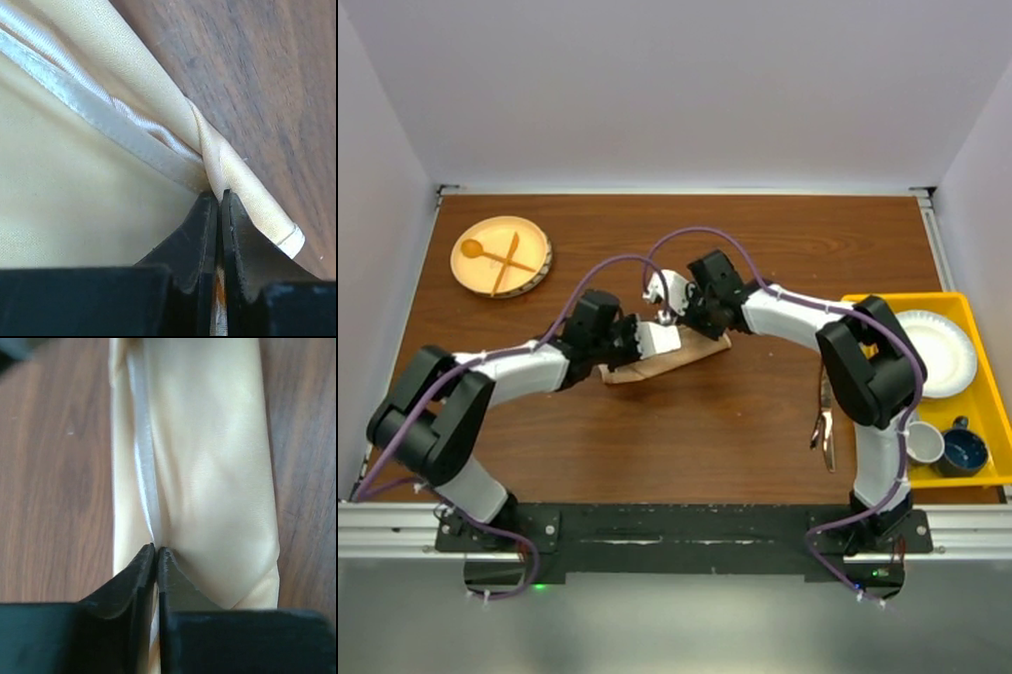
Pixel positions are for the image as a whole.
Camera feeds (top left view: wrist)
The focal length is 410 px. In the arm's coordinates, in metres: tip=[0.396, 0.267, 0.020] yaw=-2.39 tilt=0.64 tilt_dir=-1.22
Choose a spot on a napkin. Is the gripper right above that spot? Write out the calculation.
Napkin: at (11, 166)
Going straight down, the gripper lands at: (215, 193)
Error right in the picture ≈ -0.069 m
Error up in the picture ≈ 0.018 m
Picture right, in the arm's axes = (cos(yaw), sin(yaw)) = (cos(-2.39), sin(-2.39)) = (-0.731, -0.683)
Picture up, in the arm's axes = (-sin(yaw), cos(yaw)) = (0.683, -0.731)
Move = error right × picture right + error up × picture up = -0.069 × (-0.731, -0.683) + 0.018 × (0.683, -0.731) = (0.063, 0.034) m
Goal = tip + move = (0.396, 0.267) + (0.063, 0.034) = (0.459, 0.301) m
Length of the move = √(0.063² + 0.034²) = 0.072 m
Lined up (within 0.02 m)? 0.072 ≥ 0.02, so no
